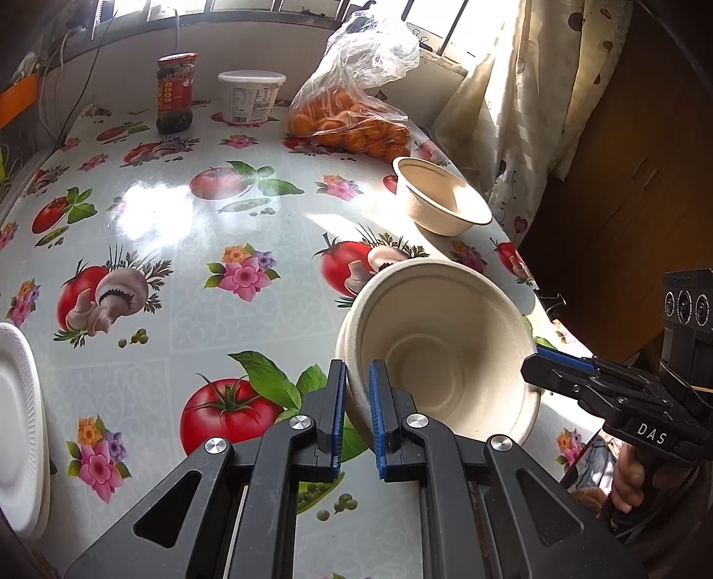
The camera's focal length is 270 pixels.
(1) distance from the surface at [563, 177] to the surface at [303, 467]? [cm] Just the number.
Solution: 108.0
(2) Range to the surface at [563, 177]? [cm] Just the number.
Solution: 68.2
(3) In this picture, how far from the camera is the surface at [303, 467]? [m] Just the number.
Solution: 0.065
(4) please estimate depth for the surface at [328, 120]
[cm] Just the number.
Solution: 35.0
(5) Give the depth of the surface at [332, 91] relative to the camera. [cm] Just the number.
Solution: 33.2
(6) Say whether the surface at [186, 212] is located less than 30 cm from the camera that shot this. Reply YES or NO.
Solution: YES
